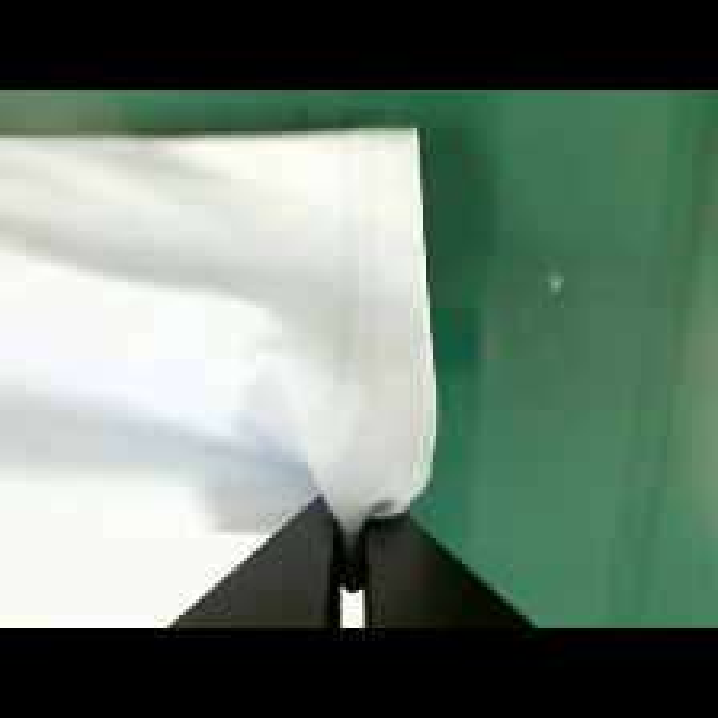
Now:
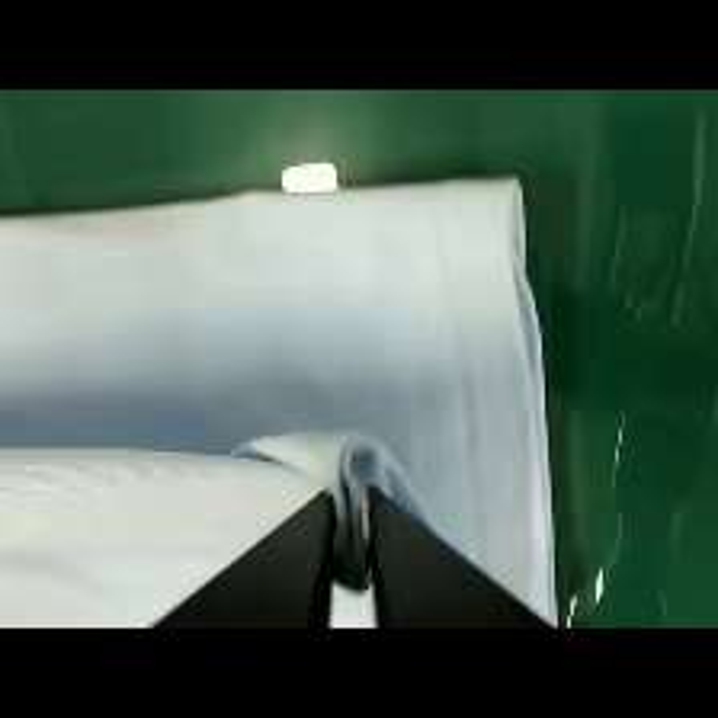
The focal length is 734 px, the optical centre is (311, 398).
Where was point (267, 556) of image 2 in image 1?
on the gripper
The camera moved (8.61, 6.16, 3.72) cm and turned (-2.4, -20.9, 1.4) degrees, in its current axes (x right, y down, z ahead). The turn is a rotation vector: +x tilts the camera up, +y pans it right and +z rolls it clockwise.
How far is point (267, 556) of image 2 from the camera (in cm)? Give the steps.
In image 1: it moves with the camera, so can't triangulate
Depth ~ 12.7 cm
